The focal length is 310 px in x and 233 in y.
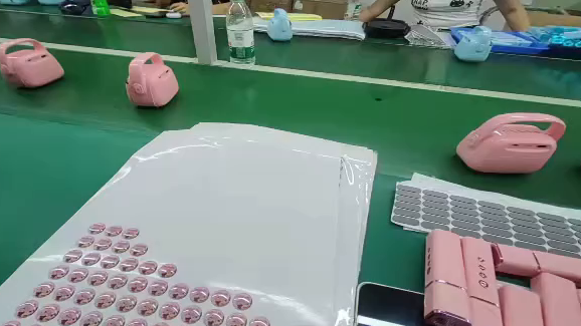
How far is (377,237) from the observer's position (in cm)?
38.2

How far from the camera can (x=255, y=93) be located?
2.819ft

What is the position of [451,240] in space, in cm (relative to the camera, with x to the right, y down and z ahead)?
(17.1, 10.9, 35.3)

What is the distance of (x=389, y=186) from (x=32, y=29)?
78.55 inches

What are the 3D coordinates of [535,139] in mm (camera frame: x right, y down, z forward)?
(339, -45, 441)

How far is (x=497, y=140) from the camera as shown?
1.443ft

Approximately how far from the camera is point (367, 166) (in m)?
0.469

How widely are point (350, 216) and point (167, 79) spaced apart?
473 mm

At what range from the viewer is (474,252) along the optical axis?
0.345 m

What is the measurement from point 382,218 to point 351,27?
3.335 ft

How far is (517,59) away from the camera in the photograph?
107.3 centimetres

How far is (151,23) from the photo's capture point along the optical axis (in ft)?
3.931

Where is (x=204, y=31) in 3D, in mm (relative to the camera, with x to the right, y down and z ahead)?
(-212, -426, 717)

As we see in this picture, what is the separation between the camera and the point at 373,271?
1.171ft

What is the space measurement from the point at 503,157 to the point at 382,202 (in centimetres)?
19.8

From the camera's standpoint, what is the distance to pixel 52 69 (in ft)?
2.155
